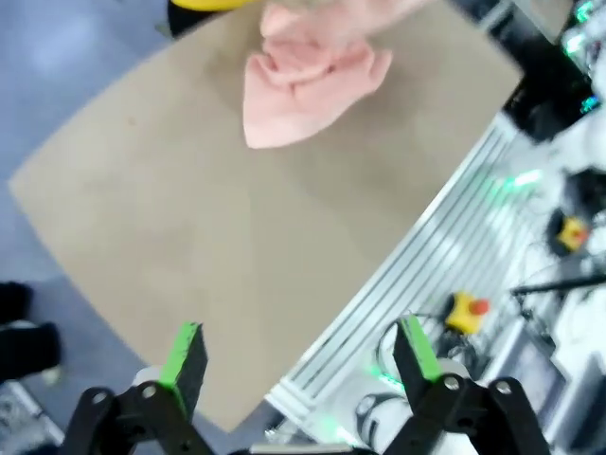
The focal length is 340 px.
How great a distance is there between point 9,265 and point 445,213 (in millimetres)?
1763

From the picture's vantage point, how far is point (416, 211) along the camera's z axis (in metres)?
0.63

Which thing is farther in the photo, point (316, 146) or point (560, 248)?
point (560, 248)

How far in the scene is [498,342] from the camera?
0.75 m

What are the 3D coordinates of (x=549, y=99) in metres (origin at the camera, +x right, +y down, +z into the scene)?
(1.443, -0.780, 1.527)

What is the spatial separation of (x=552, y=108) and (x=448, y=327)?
2100 millimetres

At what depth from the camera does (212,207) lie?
21.74 inches

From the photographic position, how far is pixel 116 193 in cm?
52.0

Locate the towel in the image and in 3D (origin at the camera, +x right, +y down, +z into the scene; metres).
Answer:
(303, 90), at (0.002, -0.260, 0.593)

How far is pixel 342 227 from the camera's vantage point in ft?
1.95

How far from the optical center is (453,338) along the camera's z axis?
0.72 metres

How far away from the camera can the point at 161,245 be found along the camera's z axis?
52.4 cm

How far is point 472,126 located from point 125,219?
0.76m

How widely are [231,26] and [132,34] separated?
1.31m

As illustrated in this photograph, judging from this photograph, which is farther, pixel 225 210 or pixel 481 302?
pixel 481 302

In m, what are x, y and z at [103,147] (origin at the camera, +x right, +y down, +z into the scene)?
(-0.352, -0.151, 0.527)

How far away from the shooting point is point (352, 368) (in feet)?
2.27

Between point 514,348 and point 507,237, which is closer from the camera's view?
point 514,348
